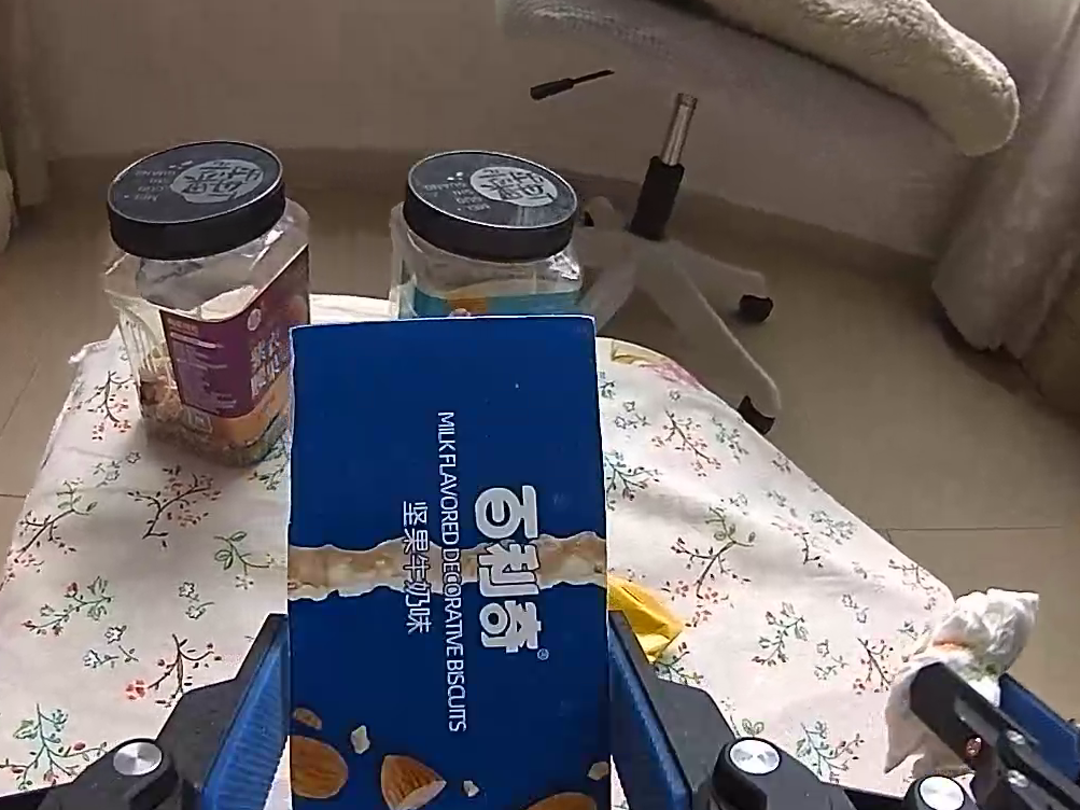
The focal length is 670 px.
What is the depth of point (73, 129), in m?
1.00
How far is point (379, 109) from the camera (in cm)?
107.6
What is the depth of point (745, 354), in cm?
81.5
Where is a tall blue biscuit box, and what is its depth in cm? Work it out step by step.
Location: (445, 538)
Edges: (289, 598), (606, 592)
Span in pixels = √((606 − 289)² + (598 − 592)²) = 317 px
True span ≈ 5.2 cm
Distance from the camera = focal length × true span / span in pixels = 670 × 5.2 / 317 = 11.0 cm
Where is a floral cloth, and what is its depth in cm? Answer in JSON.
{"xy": [145, 572], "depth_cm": 33.1}
